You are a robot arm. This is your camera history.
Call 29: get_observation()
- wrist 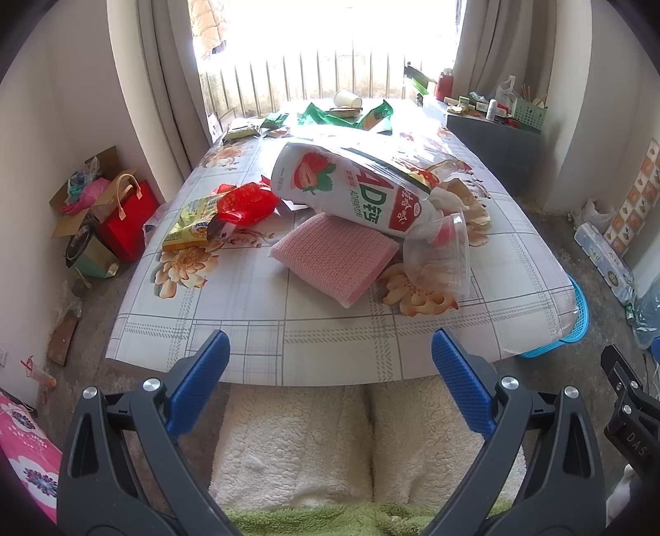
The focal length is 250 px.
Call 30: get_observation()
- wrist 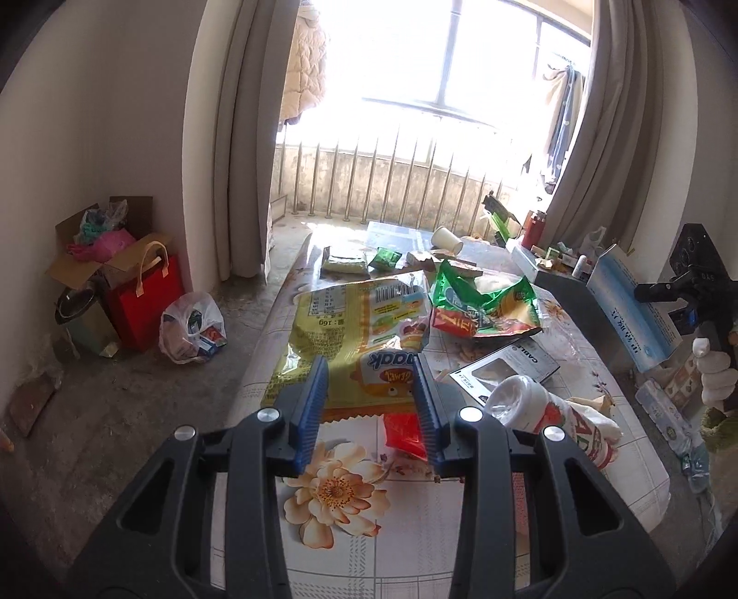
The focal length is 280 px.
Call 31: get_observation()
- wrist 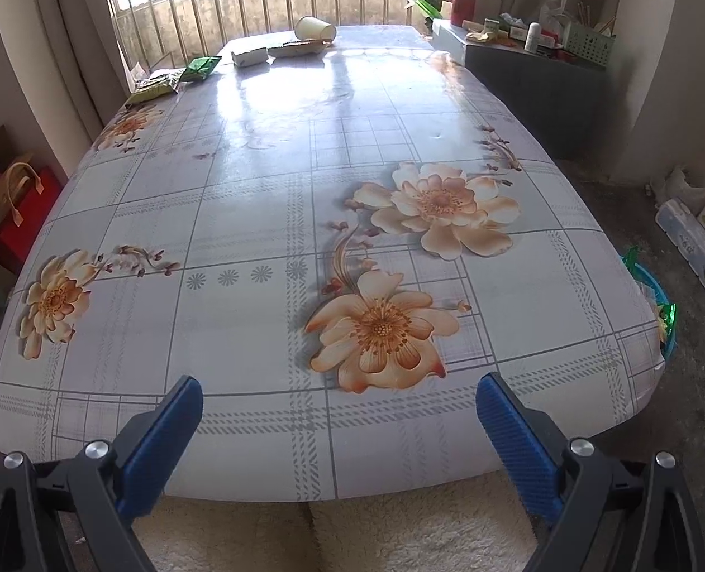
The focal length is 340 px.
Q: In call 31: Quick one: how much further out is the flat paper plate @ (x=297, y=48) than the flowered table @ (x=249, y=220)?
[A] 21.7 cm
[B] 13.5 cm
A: A
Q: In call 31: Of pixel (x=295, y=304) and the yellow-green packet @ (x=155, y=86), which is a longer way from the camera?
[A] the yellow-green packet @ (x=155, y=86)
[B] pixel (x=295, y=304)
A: A
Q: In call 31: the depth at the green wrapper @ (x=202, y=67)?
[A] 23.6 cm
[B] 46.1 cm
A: B
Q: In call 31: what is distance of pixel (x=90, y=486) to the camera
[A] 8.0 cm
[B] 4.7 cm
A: B
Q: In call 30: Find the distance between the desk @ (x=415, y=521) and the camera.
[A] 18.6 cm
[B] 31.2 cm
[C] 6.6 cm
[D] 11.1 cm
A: A
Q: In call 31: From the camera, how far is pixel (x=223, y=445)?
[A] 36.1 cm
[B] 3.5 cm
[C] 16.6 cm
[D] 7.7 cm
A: C
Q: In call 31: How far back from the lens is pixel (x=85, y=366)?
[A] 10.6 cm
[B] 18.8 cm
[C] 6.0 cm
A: B
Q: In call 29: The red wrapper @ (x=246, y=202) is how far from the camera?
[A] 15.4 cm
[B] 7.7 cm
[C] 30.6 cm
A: C
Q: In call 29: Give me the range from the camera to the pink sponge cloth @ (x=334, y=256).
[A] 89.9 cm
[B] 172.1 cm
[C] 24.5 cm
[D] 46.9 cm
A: C
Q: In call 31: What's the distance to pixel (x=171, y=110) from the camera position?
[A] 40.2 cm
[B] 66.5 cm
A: A
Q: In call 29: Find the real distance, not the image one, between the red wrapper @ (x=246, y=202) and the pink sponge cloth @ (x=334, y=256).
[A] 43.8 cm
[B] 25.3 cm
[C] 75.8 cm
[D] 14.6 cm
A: D
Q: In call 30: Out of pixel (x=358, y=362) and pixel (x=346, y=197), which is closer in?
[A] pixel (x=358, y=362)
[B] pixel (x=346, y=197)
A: A
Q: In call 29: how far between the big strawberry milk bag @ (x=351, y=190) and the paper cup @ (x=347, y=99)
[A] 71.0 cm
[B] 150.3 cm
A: A
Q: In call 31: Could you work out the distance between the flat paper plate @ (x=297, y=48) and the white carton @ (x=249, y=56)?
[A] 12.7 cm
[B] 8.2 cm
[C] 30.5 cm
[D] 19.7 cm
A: B
